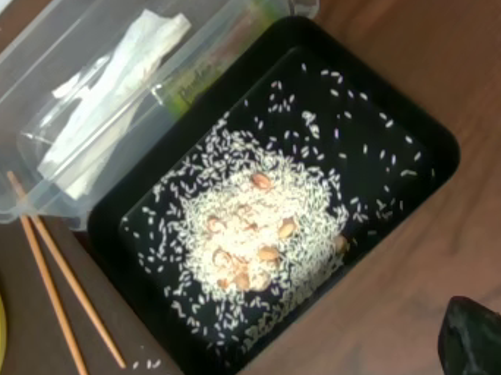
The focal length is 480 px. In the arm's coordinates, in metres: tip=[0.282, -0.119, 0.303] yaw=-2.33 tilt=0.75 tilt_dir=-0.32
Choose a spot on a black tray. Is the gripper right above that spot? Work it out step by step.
Black tray: pixel (387, 126)
Spot straight below the gripper: (344, 293)
Error right in the image ≈ 0.041 m
Error up in the image ≈ 0.133 m
Image right, in the arm's axes = (cos(yaw), sin(yaw)) = (cos(-2.33), sin(-2.33)) = (-0.688, -0.725)
Image up, in the arm's axes = (-sin(yaw), cos(yaw)) = (0.725, -0.688)
Move = error right * image right + error up * image up = 0.041 * (-0.688, -0.725) + 0.133 * (0.725, -0.688) = (0.068, -0.121) m
New position = tip + move = (0.282, -0.119) + (0.068, -0.121) = (0.350, -0.240) m
Distance to move = sqrt(0.068^2 + (-0.121)^2) = 0.139 m
Lined up (within 0.02 m)? 0.139 >= 0.02, so no
